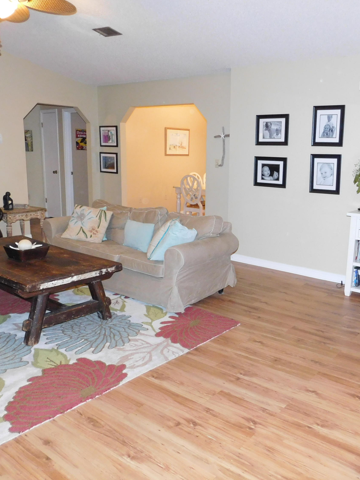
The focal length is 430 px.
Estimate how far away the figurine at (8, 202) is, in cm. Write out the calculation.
Edges: (7, 191), (8, 210)
Real span ≈ 26.2 cm
Span in pixels = sqrt((8 - 7)^2 + (210 - 191)^2) = 19 px
Depth = focal length * real span / span in pixels = 430 * 26.2 / 19 = 592.9 cm
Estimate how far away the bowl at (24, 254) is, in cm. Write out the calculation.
Edges: (4, 250), (49, 246)
Real span ≈ 39.5 cm
Span in pixels = sqrt((49 - 4)^2 + (250 - 246)^2) = 45 px
Depth = focal length * real span / span in pixels = 430 * 39.5 / 45 = 377.4 cm
